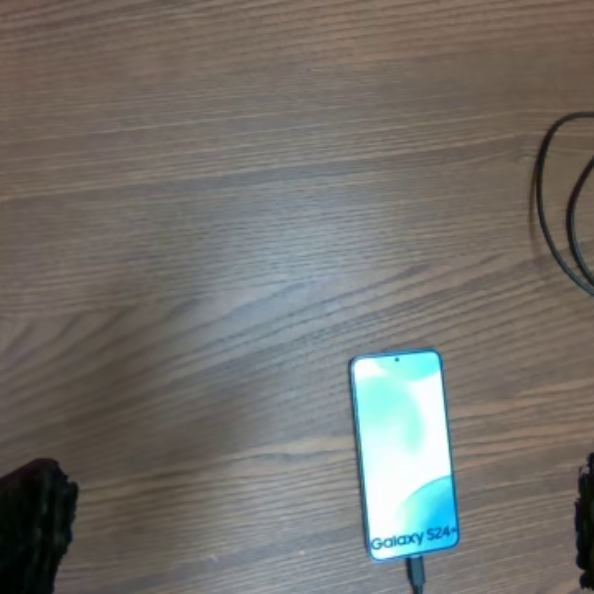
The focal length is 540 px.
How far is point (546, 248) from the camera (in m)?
0.472
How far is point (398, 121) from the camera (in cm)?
45.3
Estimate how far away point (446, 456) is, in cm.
42.7
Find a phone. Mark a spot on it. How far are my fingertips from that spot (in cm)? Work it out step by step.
Where the fingertips would meet: pixel (324, 487), depth ≈ 9.5 cm
Phone: pixel (396, 378), depth ≈ 42.4 cm
Forward = object depth - fingertip depth = 42.4 - 9.5 = 32.9 cm
Right of the fingertips ≈ 5.3 cm
Down from the fingertips ≈ 3.0 cm
Distance = sqrt(forward^2 + right^2 + down^2) = sqrt(32.9^2 + 5.3^2 + 3.0^2) = 33.5 cm
